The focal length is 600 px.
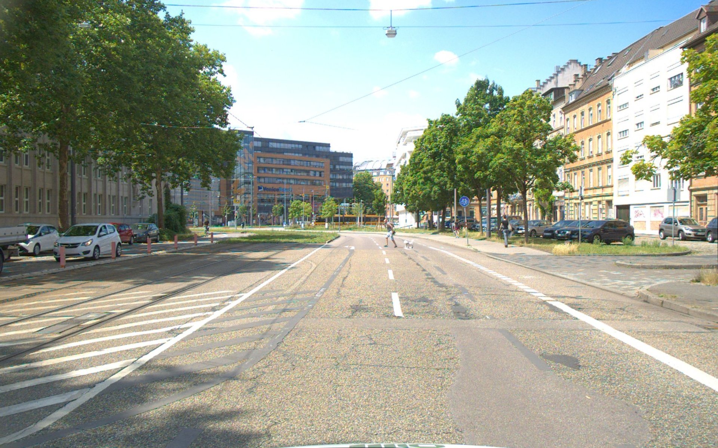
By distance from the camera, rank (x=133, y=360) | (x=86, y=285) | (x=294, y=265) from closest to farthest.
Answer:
1. (x=133, y=360)
2. (x=86, y=285)
3. (x=294, y=265)

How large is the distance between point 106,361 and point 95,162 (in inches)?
2001

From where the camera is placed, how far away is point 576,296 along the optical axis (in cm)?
1327

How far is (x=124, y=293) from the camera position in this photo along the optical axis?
13.7 m

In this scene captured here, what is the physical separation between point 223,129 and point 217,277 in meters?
40.9

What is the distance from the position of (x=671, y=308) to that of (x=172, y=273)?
13793 millimetres

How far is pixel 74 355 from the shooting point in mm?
7090

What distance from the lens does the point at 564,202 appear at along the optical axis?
76050 mm

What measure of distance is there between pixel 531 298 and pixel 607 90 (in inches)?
2240

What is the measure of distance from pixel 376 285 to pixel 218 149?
3973 centimetres

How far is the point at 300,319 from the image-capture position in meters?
9.79

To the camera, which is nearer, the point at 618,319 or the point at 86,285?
the point at 618,319

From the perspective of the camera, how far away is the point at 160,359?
6.80 meters

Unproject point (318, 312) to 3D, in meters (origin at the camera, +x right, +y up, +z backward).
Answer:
(-0.80, -1.53, -10.53)

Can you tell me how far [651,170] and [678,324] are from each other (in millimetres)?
6682

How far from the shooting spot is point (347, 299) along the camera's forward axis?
1233cm

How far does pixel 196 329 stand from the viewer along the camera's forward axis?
8.76 m

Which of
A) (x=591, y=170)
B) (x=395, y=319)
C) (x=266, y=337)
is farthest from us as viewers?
(x=591, y=170)

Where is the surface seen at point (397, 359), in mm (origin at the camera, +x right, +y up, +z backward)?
(376, -1512, -6887)

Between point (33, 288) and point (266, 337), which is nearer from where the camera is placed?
point (266, 337)

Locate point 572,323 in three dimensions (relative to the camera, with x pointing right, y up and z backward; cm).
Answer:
(327, -156, -951)

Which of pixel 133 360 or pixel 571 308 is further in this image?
pixel 571 308

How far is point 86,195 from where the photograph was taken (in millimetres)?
57771
